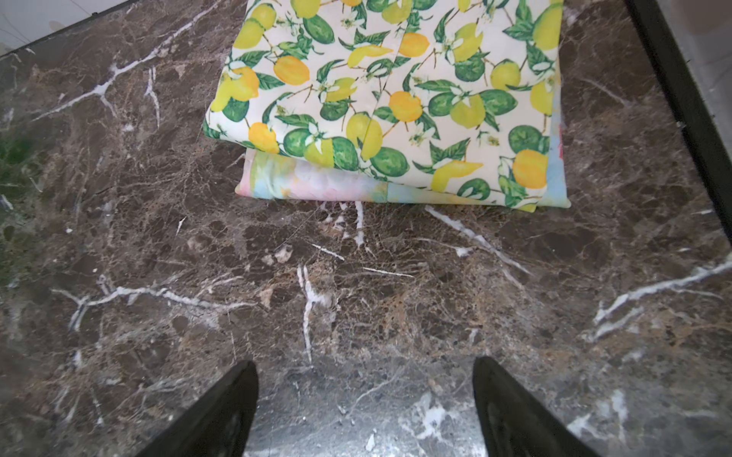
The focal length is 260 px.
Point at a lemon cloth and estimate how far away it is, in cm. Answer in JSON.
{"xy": [405, 92], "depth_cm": 17.6}
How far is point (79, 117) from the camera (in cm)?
28.7
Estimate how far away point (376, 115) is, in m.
0.168
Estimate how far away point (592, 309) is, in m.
0.171
